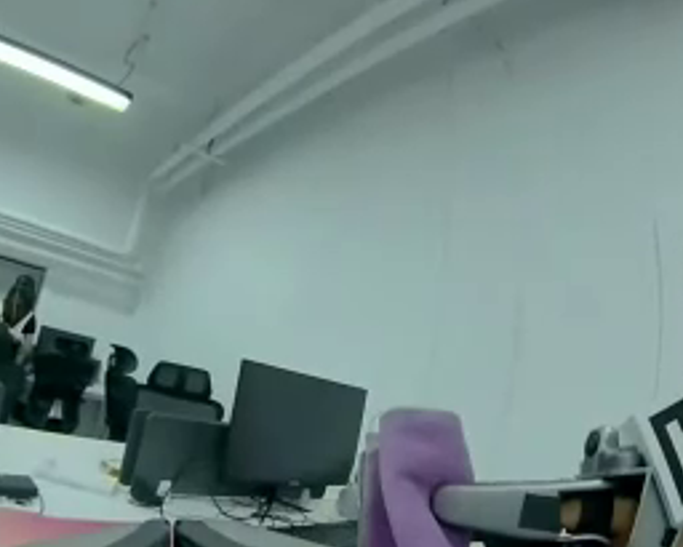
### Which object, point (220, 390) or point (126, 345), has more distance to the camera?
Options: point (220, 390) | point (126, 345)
point (126, 345)

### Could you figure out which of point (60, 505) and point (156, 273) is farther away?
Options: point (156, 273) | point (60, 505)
point (156, 273)

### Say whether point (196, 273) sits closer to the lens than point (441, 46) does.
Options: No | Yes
No

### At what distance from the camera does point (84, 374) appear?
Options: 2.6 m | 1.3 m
2.6 m

